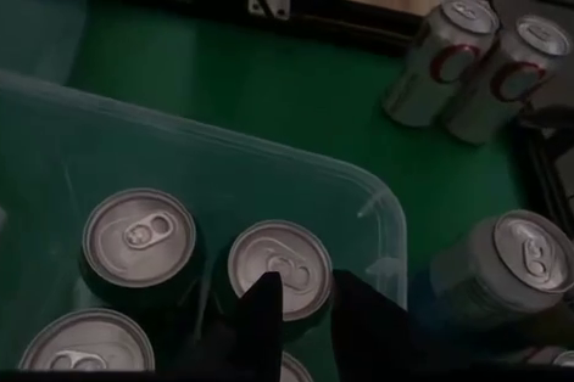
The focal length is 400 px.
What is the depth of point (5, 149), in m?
0.235
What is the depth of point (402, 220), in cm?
19.8
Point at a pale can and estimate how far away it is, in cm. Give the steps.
Pixel: (456, 34)
Edges: (413, 43), (461, 79)
Size in the image = √((461 − 413)² + (79 − 43)²) = 60 px
True size ≈ 5.8 cm
Depth = focal length × true size / size in the image = 400 × 5.8 / 60 = 38.7 cm
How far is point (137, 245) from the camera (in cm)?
19.4
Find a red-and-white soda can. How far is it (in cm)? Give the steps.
Pixel: (531, 48)
Edges: (483, 63), (529, 97)
Size in the image = √((529 − 483)² + (97 − 63)²) = 57 px
True size ≈ 5.6 cm
Depth = focal length × true size / size in the image = 400 × 5.6 / 57 = 39.3 cm
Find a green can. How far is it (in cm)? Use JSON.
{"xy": [141, 243], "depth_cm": 19.5}
